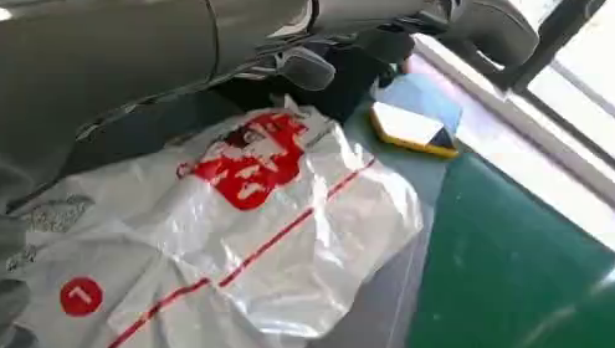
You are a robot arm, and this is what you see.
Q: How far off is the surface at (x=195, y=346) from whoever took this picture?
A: 0.270 metres.
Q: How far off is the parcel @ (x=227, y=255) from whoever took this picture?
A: 0.337 metres.
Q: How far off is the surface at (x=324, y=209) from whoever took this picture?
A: 0.395 metres.
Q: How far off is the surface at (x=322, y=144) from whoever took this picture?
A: 0.453 metres.
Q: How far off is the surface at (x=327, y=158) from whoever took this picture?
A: 0.440 metres.
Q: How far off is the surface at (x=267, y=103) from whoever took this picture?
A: 0.567 metres.
